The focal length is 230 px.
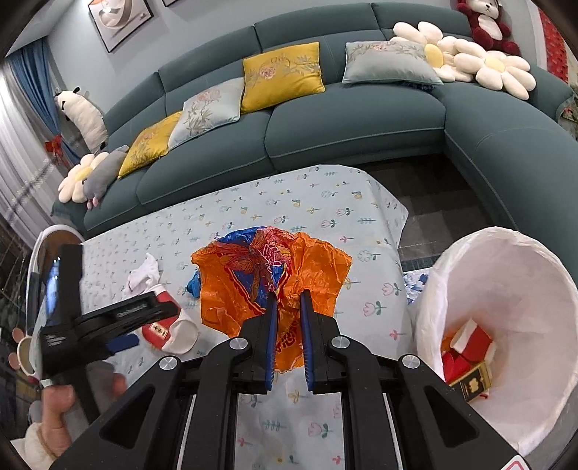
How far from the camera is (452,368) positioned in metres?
0.239

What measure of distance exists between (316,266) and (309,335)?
2.03 inches

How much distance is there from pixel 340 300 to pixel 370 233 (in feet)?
0.317

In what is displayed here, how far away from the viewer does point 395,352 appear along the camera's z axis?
17.7cm

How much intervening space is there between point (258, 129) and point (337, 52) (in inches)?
26.16

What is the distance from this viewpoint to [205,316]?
0.157m

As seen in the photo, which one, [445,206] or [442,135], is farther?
[445,206]

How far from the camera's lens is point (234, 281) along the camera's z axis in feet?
0.491

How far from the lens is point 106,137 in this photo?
1363 millimetres

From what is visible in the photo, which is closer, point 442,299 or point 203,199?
point 442,299

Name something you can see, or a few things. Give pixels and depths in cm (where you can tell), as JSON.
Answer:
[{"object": "tablecloth", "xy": [288, 200], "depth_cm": 37.5}, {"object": "orange bag", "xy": [266, 274], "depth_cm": 12.1}, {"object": "red bear", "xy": [484, 20]}]

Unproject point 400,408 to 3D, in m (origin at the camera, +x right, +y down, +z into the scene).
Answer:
(0.035, 0.054, 0.050)

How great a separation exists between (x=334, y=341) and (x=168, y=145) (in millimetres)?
1220

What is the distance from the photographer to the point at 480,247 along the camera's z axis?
0.632 ft

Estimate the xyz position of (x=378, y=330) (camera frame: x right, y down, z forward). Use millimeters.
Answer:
(88, 93, 199)

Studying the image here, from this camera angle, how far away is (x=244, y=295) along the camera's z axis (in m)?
0.145

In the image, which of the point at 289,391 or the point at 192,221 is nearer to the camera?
the point at 289,391

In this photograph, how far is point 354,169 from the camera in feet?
1.263
